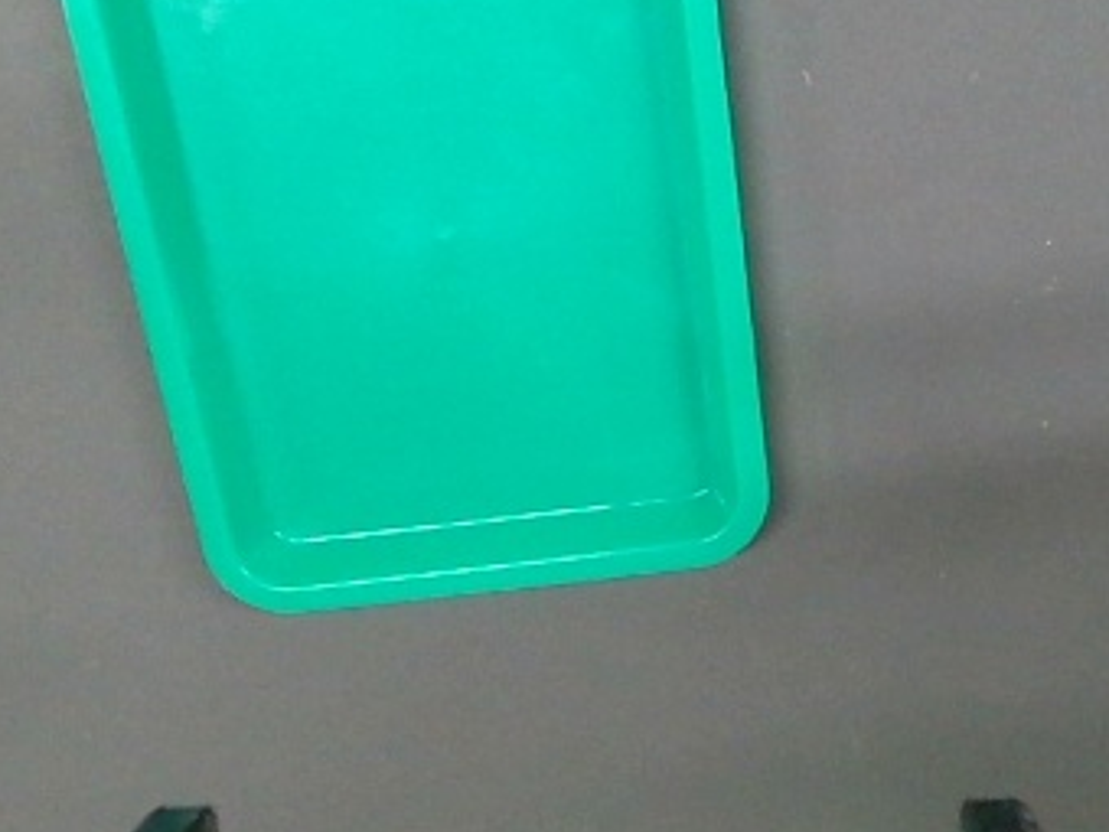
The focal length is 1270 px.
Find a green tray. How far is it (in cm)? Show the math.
Location: (419, 203)
Edge pixels: (125, 250), (739, 170)
Span in the image = √((739 - 125)² + (250 - 170)²) = 619 px
True span ≈ 26.5 cm
Depth = focal length × true span / span in the image = 1270 × 26.5 / 619 = 54.4 cm
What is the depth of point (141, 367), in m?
0.59
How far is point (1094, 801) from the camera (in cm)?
66.3
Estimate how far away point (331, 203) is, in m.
0.56
